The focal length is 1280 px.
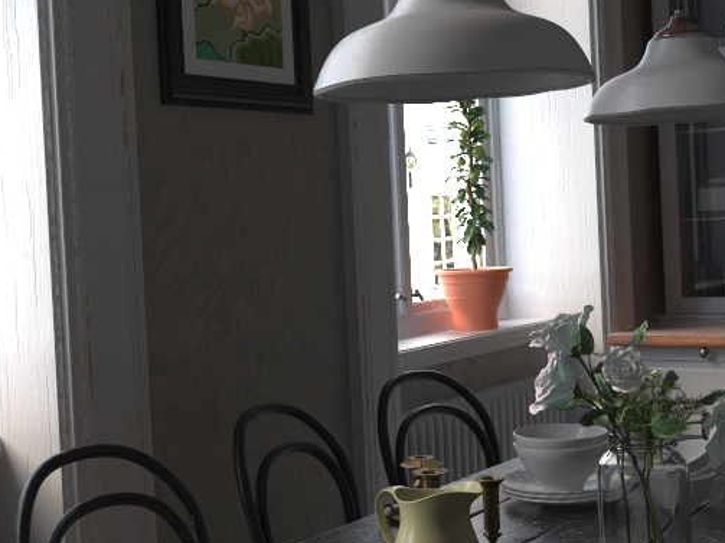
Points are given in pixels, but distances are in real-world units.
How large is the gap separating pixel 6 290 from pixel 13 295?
0.02 metres

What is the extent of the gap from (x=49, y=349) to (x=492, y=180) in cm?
252

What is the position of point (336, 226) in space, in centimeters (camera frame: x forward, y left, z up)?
(311, 6, 11)

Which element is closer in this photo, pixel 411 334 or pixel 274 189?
pixel 274 189

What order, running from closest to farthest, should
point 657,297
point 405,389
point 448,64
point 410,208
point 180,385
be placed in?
point 448,64 < point 180,385 < point 405,389 < point 657,297 < point 410,208

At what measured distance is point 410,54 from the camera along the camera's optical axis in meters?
1.55

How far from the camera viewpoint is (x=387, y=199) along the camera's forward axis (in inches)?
128

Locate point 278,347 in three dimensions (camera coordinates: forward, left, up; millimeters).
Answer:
(2915, 191, -174)

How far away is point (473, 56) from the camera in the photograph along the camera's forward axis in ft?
5.04

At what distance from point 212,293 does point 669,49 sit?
3.48ft

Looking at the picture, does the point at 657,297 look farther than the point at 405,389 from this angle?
Yes

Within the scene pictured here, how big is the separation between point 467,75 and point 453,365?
254cm

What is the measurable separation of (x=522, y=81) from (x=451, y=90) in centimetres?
11

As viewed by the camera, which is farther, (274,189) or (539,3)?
(539,3)

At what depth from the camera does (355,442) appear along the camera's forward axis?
10.3 ft

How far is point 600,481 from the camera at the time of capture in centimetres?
188

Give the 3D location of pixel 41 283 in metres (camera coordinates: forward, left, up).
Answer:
(2.36, 0.60, -0.02)

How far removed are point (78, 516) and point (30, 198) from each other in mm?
614

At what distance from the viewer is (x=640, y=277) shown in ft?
15.6

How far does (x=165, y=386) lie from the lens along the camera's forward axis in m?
2.60

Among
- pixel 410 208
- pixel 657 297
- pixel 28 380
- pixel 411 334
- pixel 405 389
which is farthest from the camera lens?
pixel 410 208

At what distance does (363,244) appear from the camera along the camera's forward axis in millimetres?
3161

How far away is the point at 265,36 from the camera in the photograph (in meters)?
2.88
